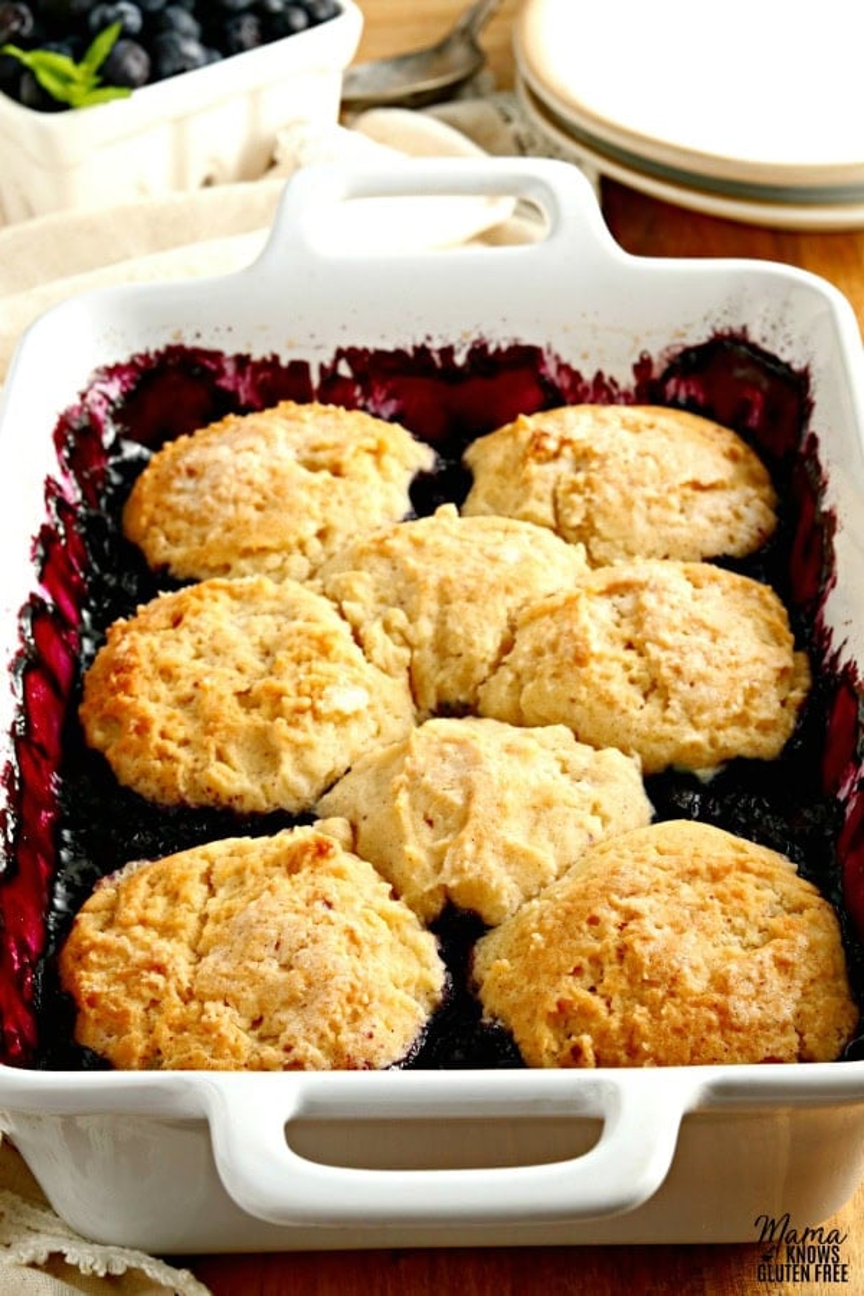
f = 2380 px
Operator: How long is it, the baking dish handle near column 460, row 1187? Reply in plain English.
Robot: At full length, the baking dish handle near column 460, row 1187 measures close to 0.089 metres.
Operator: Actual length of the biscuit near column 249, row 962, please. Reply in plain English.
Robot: Measured along its longest side, the biscuit near column 249, row 962 is about 0.088 metres.
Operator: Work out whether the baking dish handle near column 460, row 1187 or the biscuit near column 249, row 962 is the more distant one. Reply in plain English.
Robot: Looking at the baking dish handle near column 460, row 1187 and the biscuit near column 249, row 962, the one further back is the biscuit.
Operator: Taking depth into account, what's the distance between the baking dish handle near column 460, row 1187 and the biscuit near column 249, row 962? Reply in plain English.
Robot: The segment joining the baking dish handle near column 460, row 1187 and the biscuit near column 249, row 962 has a length of 0.098 metres.
